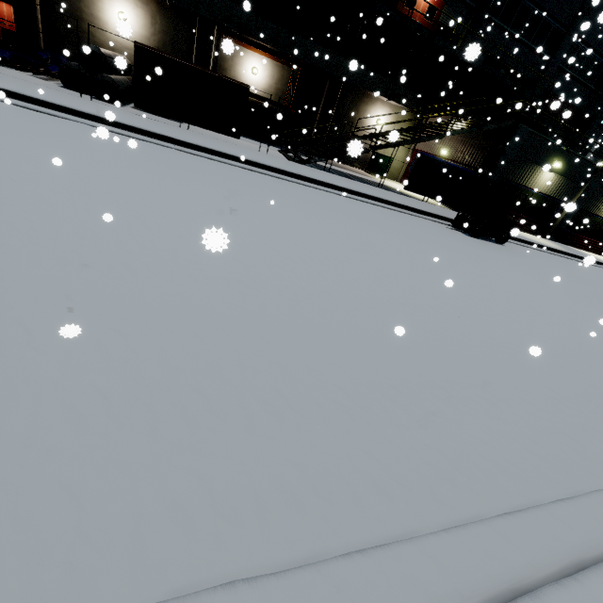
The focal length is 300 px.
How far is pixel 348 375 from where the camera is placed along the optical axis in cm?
302

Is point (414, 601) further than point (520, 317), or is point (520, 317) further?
point (520, 317)

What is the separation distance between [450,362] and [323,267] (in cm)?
242

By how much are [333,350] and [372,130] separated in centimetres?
2318

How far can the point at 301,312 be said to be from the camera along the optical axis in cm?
372

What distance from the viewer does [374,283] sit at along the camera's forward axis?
5262 mm

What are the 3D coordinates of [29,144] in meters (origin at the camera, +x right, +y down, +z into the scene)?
(-5.17, -2.98, 5.73)

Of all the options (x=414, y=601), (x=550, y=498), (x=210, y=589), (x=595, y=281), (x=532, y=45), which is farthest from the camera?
(x=532, y=45)

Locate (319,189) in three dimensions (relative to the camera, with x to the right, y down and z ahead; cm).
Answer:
(69, -416, 1124)

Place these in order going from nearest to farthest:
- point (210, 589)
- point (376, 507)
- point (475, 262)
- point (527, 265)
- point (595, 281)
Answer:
point (210, 589) → point (376, 507) → point (475, 262) → point (527, 265) → point (595, 281)

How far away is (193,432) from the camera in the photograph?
203 centimetres

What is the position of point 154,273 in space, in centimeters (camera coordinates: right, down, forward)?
(-168, -32, 344)

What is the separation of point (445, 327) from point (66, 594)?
471 centimetres

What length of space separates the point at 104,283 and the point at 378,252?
17.7 ft

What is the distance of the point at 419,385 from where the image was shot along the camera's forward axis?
323 centimetres

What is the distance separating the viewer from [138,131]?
9.12 m

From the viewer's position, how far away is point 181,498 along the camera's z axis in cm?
171

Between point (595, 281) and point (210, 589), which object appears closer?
point (210, 589)

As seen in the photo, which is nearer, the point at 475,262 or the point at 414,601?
the point at 414,601

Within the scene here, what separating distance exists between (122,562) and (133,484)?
347mm

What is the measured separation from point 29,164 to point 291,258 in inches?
180

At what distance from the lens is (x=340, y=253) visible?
6.00 metres

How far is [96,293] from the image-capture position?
2.88 m
